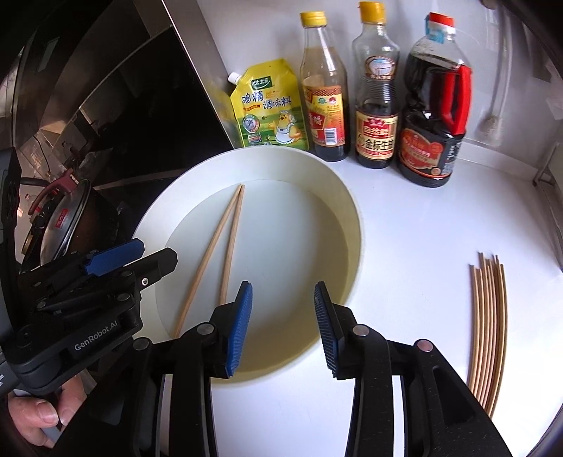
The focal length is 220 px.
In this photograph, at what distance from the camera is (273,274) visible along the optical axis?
239 mm

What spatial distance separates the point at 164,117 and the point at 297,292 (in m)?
0.372

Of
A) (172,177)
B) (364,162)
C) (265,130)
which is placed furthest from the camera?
(172,177)

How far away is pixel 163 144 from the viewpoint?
0.368 metres

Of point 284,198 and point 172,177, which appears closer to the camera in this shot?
point 284,198

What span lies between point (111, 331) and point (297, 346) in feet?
0.549

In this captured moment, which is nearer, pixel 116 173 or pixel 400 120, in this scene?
pixel 400 120

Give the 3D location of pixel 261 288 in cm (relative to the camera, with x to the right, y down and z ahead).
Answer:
(-2.3, 5.3, 23.4)

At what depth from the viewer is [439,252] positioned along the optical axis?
225mm

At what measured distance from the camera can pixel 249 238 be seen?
271mm

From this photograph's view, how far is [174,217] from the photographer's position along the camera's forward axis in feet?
1.007

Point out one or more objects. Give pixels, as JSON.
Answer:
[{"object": "red handle", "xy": [461, 101]}]

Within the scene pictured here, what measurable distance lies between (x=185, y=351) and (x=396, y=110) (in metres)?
0.326

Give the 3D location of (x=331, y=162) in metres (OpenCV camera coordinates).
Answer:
(0.083, -0.131, 0.345)

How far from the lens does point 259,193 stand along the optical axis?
305mm

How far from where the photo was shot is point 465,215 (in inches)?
9.31

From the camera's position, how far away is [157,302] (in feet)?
0.832

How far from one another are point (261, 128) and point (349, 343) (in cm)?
37.2
